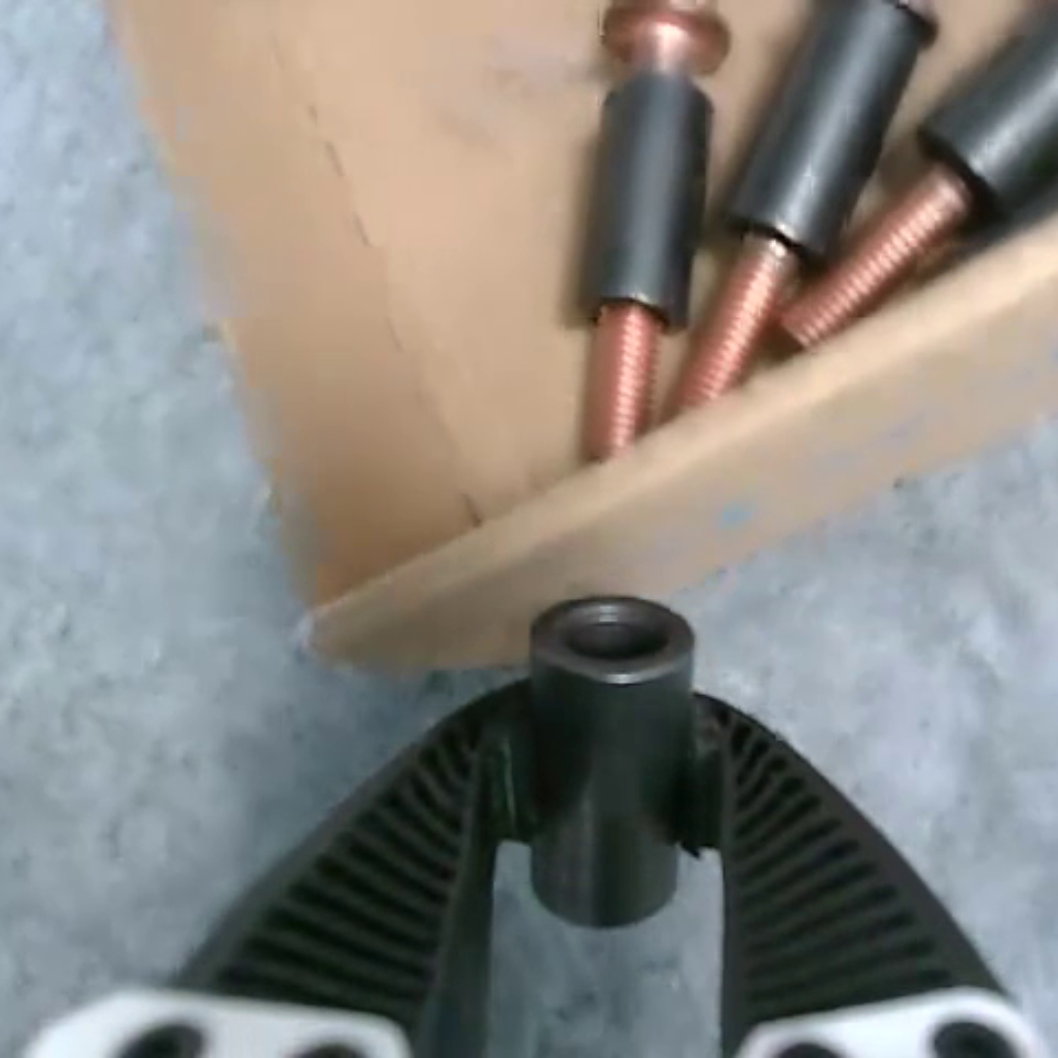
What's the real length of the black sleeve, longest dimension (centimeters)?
about 3.9 cm
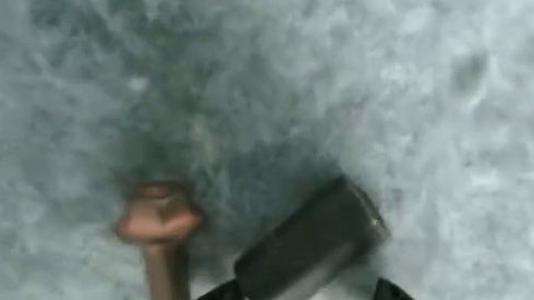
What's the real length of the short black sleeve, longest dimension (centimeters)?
about 3.6 cm
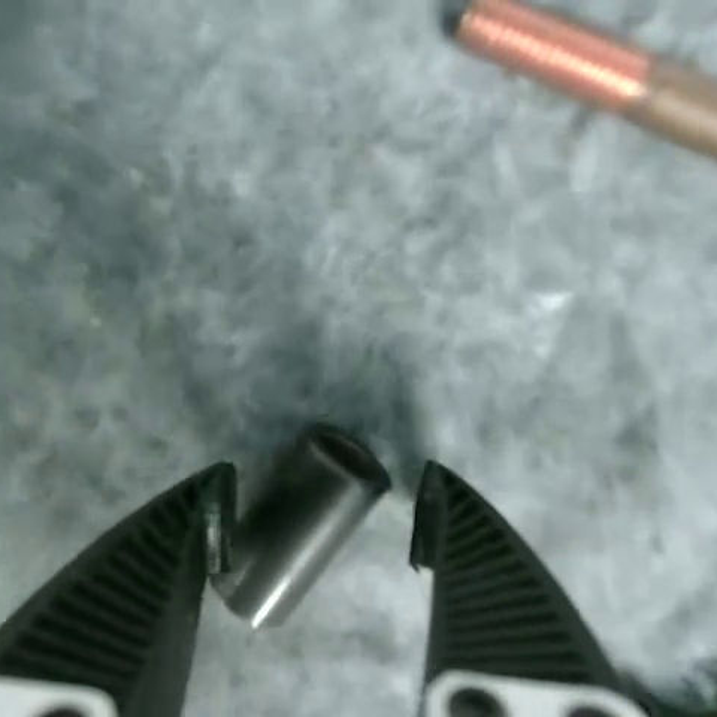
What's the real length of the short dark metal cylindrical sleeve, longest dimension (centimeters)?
about 3.6 cm
